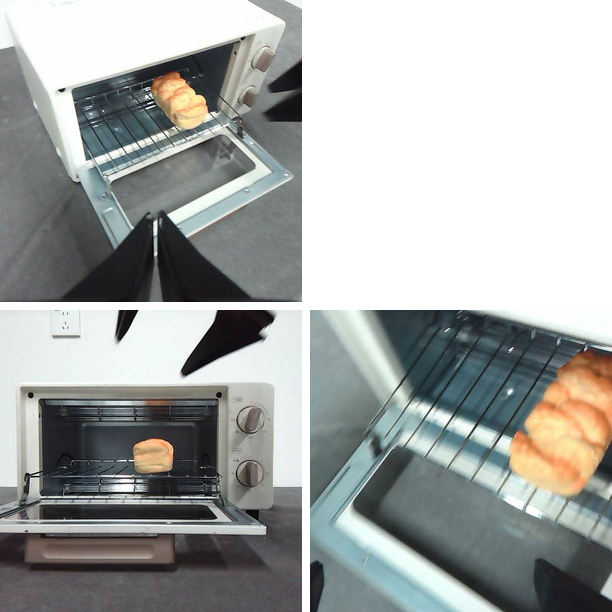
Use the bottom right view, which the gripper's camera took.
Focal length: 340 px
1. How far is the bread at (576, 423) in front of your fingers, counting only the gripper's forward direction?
About 4.4 inches.
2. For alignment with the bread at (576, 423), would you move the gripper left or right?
Right.
